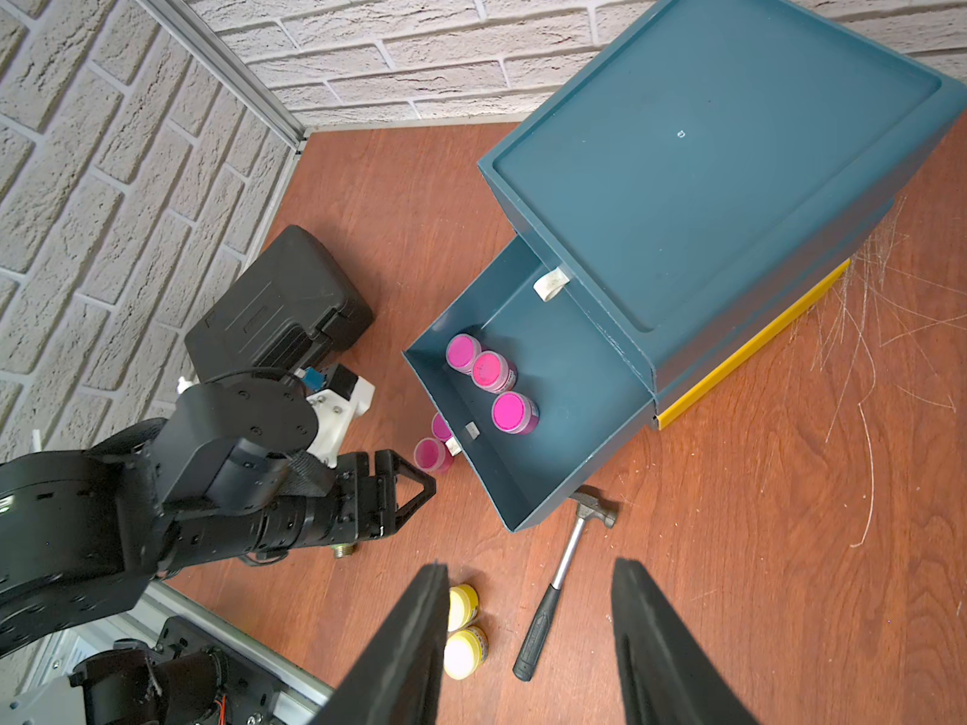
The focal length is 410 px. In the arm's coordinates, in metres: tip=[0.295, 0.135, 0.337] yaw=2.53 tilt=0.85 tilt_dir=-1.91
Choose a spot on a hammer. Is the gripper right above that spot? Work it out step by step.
Hammer: pixel (590, 509)
Where the gripper would land: (631, 532)
Gap right in the picture ≈ -0.036 m
Gap up in the picture ≈ 0.019 m
Picture right, in the arm's axes = (cos(yaw), sin(yaw)) = (cos(2.53), sin(2.53)) = (-0.819, 0.574)
Picture up, in the arm's axes = (-sin(yaw), cos(yaw)) = (-0.574, -0.819)
Move = gap right × picture right + gap up × picture up = -0.036 × (-0.819, 0.574) + 0.019 × (-0.574, -0.819) = (0.019, -0.036) m
New position = tip + move = (0.295, 0.135) + (0.019, -0.036) = (0.314, 0.099) m
Length of the move = √(0.019² + (-0.036)²) = 0.041 m
Lined up (within 0.02 m)? 0.041 ≥ 0.02, so no
